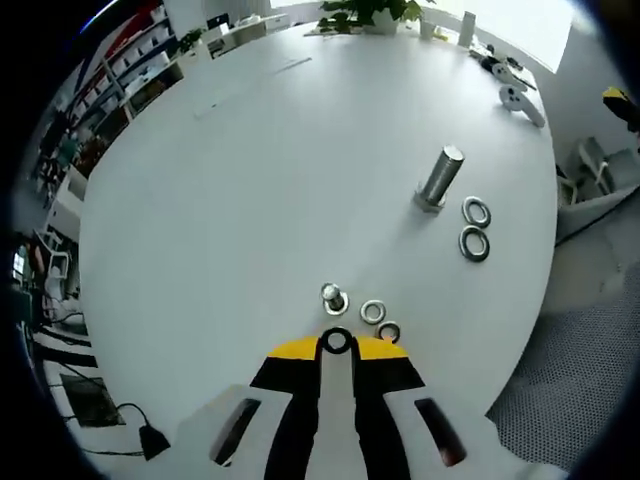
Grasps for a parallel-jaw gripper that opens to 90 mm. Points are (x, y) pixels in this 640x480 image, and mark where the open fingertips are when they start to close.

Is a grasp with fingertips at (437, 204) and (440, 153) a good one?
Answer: Yes

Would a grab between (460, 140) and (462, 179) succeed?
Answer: No

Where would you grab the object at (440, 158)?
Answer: [[420, 165], [463, 186]]

